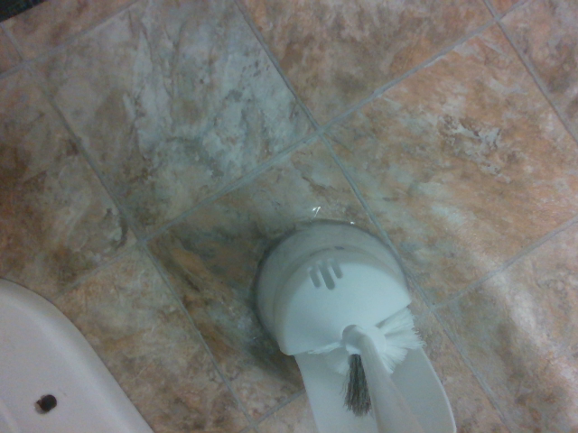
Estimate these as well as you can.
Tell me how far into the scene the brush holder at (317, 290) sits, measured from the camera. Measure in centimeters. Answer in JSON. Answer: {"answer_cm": 34}
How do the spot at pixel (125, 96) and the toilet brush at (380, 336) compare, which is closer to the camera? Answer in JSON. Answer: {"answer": "toilet brush at (380, 336)"}
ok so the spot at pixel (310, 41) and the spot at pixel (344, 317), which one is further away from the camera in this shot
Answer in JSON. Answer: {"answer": "spot at pixel (310, 41)"}
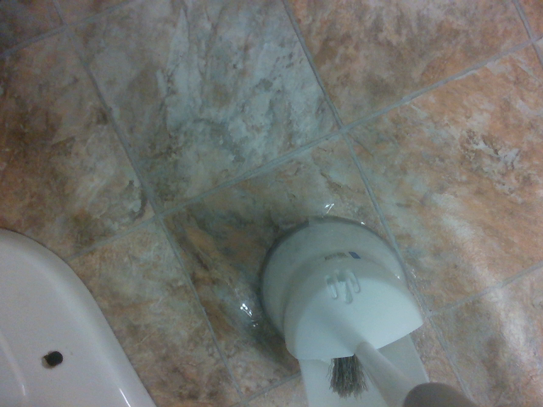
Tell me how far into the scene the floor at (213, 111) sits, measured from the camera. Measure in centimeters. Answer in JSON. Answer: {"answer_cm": 49}
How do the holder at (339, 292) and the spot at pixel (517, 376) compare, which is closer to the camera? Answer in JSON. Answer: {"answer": "holder at (339, 292)"}
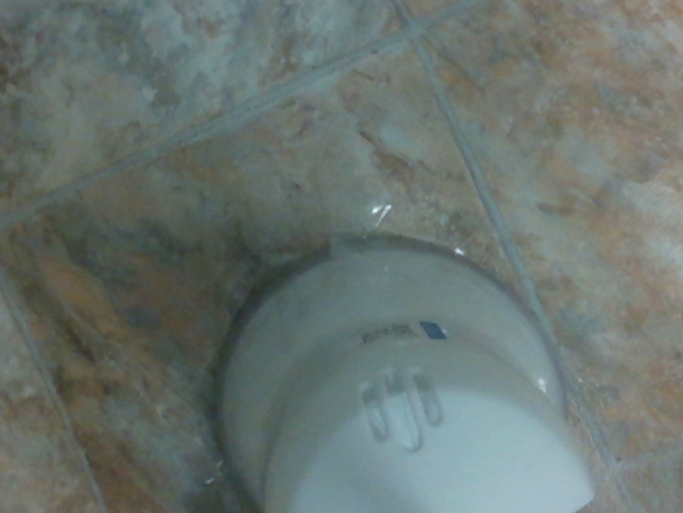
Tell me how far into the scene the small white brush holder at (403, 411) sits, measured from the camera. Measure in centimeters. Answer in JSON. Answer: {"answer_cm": 32}
